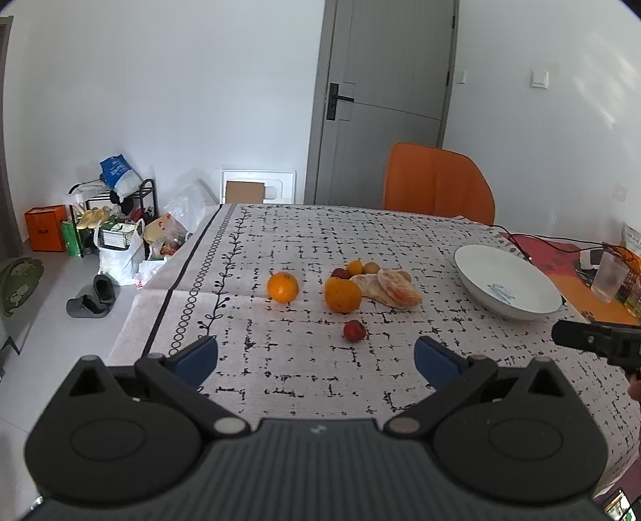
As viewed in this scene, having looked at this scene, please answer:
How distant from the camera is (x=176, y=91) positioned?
1440 millimetres

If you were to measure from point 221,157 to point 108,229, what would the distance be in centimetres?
82.8

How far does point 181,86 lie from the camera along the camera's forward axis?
142.8 centimetres

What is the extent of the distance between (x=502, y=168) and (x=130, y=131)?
2.194m

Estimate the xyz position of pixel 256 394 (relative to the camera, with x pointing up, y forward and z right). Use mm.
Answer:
(-111, 240, -54)

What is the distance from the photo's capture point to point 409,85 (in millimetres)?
1576

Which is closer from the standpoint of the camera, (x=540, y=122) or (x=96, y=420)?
(x=96, y=420)

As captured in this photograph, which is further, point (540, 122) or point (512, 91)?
point (512, 91)

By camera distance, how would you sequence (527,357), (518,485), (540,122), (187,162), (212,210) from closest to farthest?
(518,485) < (527,357) < (212,210) < (540,122) < (187,162)

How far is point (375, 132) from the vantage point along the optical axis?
172.2 cm

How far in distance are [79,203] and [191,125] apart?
93.1 cm

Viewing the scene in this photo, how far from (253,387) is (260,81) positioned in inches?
69.22

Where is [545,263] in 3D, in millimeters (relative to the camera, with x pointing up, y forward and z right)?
(11, 589, 571)

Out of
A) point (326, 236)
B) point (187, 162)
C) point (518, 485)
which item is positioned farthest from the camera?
point (187, 162)

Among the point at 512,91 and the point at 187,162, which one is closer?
the point at 512,91

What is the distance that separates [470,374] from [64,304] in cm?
191.4

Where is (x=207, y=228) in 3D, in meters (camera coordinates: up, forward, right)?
(0.072, 0.525, -0.205)

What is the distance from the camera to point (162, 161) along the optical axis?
5.427 feet

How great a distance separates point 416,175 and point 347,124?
0.968 metres

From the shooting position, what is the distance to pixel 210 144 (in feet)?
5.418

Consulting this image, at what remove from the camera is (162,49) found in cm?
126.8

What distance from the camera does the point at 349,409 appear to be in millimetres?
239

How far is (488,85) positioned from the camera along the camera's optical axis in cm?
121.3
